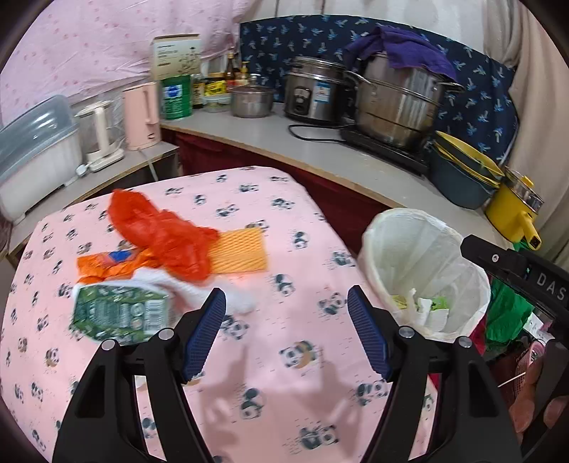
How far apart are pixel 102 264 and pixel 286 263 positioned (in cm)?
25.8

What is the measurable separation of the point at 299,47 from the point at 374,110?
636 mm

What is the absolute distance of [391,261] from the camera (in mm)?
446

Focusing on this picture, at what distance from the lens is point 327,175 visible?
44.7 centimetres

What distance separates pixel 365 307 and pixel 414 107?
58.7 centimetres

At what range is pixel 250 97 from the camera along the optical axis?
68.4cm

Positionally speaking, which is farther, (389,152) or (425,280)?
(389,152)

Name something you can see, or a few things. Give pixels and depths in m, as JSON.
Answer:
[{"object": "green carton", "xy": [118, 315], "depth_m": 0.149}, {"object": "panda tablecloth", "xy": [270, 356], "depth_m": 0.195}]

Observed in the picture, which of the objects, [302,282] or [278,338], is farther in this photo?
[302,282]

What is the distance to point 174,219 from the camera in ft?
0.726

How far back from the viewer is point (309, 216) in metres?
0.357

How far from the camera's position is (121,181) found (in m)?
0.511

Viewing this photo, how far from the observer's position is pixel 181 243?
20.9 cm

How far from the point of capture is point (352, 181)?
0.426 m

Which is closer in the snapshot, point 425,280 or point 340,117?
point 425,280

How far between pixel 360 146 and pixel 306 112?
0.255 metres

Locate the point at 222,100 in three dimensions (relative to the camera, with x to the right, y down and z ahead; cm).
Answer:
(-26.0, -53.5, 75.7)

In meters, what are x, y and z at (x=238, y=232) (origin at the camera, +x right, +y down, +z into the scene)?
(-0.063, 0.002, 0.292)
